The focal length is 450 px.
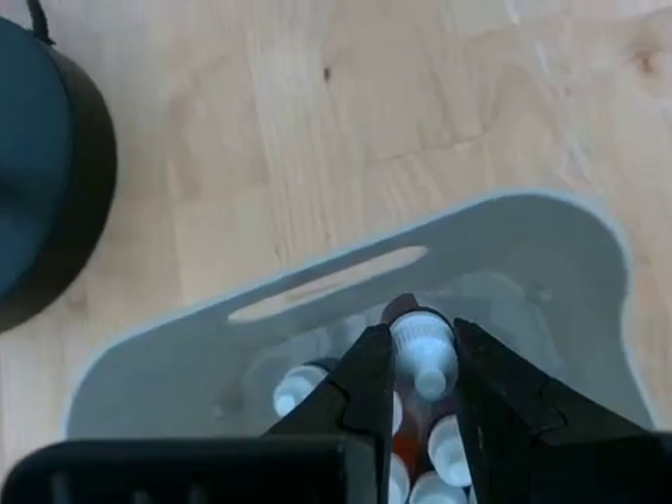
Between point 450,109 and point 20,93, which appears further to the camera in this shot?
point 20,93

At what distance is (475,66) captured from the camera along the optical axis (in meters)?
0.18

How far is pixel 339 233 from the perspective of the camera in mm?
182

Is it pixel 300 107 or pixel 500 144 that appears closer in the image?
pixel 500 144

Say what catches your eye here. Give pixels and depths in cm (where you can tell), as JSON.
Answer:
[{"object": "pale grey tray", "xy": [567, 244]}, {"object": "small white-capped bottle", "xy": [420, 352], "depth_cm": 9.2}]

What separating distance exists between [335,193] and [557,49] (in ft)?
0.34

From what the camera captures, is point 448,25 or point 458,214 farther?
point 448,25

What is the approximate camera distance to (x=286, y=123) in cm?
19.4

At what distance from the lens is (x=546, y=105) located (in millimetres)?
168

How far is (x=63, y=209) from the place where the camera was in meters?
0.19

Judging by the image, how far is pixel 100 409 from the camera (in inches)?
4.44

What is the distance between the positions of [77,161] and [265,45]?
9.2cm

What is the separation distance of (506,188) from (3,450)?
23.8 centimetres

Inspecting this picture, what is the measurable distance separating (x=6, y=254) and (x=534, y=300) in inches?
8.01

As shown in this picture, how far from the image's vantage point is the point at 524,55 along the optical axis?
0.567 ft

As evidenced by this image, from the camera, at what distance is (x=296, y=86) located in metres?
0.20

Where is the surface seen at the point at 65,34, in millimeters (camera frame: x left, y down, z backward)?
(130, -105, -229)

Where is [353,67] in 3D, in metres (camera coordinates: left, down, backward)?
(-0.008, -0.077, -0.190)
